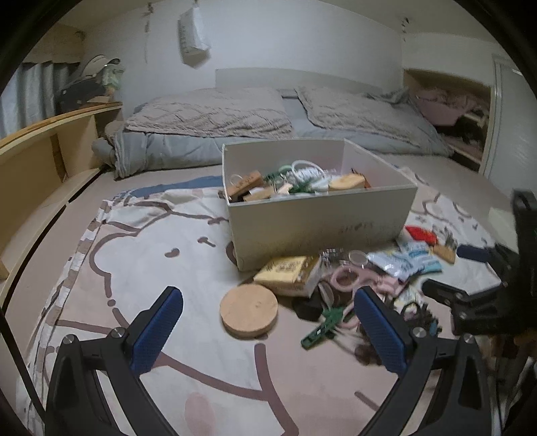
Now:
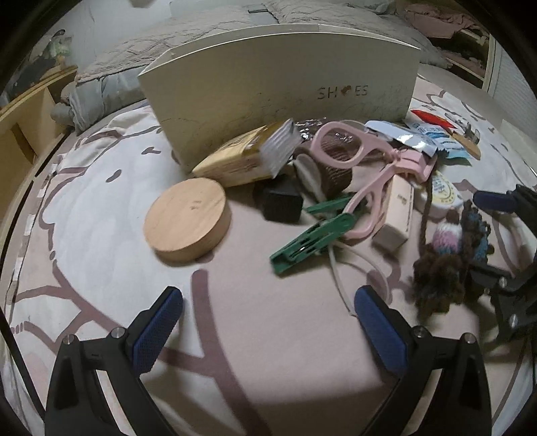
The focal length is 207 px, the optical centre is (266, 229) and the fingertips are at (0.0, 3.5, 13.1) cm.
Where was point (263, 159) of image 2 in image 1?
[305, 287]
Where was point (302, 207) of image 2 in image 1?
[321, 313]
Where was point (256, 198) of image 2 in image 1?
[293, 304]
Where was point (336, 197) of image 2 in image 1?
[339, 306]
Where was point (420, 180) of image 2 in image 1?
[392, 296]
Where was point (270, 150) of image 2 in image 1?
[309, 281]
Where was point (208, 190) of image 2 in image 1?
[266, 296]
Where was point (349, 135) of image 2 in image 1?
[352, 271]
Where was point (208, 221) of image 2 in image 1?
[268, 317]
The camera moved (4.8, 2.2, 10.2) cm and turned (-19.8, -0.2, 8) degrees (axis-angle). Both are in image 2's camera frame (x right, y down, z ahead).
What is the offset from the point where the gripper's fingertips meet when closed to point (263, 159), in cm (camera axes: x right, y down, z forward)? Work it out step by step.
In image 1: (305, 287)
Lens distortion: too large to triangulate
Estimated depth ≈ 11.8 cm
Right of the camera ≈ -0.2 cm
Down from the camera ≈ -4.2 cm
From the fingertips = (right, down, depth) - fingertips = (-0.2, -4.2, 11.8) - (0.0, 3.5, 13.1) = (-0.2, -7.7, -1.3) cm
Would the fingertips close on that exact spot? no
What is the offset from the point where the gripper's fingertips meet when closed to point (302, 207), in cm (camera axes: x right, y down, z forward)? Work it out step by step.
In image 1: (321, 313)
Lens distortion: too large to triangulate
Estimated depth ≈ 12.9 cm
Right of the camera = (x - centre x) * depth / focal length = (302 - 266) * 12.9 / 207 = 2.2 cm
Down from the camera = (y - centre y) * depth / focal length = (207 - 229) * 12.9 / 207 = -1.4 cm
From the fingertips = (right, down, depth) - fingertips = (2.2, -1.4, 12.9) - (0.0, 3.5, 13.1) = (2.2, -4.9, -0.2) cm
Would the fingertips close on that exact spot? no
